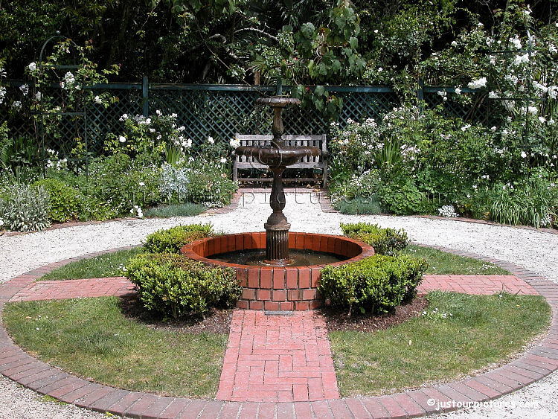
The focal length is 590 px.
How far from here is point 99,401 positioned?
323 centimetres

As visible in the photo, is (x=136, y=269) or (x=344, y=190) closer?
(x=136, y=269)

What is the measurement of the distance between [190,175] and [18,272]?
13.2 feet

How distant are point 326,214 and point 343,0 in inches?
185

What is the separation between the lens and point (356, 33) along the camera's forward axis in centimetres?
1154

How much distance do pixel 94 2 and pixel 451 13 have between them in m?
7.95

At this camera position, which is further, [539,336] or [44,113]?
[44,113]

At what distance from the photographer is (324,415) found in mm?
3084

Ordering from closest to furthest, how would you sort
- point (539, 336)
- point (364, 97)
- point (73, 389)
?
point (73, 389), point (539, 336), point (364, 97)

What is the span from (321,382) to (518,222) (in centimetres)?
585

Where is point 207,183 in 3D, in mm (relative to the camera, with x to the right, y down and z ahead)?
(-1164, -426, 9617)

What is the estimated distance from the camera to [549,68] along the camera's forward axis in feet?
32.0

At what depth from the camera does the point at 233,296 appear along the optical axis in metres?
4.46

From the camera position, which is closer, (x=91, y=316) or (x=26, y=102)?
(x=91, y=316)

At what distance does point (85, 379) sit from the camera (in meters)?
3.50

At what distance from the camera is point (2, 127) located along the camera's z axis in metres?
10.4

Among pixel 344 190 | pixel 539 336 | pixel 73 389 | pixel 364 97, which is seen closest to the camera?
pixel 73 389

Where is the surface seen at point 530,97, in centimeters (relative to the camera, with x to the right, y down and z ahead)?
(390, -173, 909)

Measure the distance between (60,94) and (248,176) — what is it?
394cm

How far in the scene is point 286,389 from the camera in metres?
3.38

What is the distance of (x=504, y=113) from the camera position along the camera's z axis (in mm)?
9984

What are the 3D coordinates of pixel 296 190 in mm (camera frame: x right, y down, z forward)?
(338, -359, 11344)

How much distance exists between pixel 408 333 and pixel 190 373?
1.59 meters
